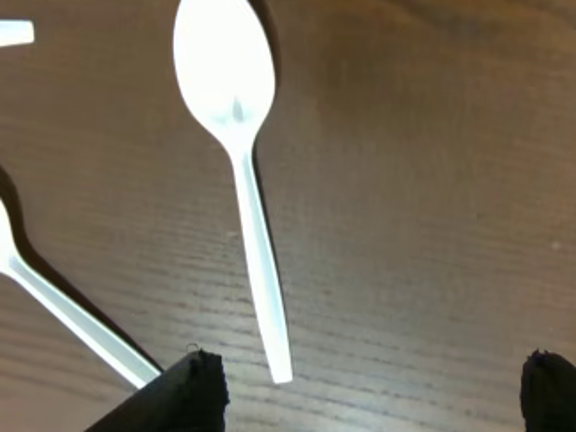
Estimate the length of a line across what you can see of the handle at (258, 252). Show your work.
Actual size ≈ 10.0 cm
Endpoints: (241, 154), (282, 383)
Size in pixels = √((282 − 241)² + (383 − 154)²) = 233 px
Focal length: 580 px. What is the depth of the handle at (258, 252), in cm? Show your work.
Distance from the camera = focal length × actual size / size in pixels = 580 × 10.0 / 233 = 24.9 cm
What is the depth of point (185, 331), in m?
0.244
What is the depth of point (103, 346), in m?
0.242
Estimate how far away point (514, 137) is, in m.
0.244
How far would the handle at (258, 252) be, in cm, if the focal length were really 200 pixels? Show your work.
Distance from the camera = focal length × actual size / size in pixels = 200 × 10.0 / 233 = 8.6 cm
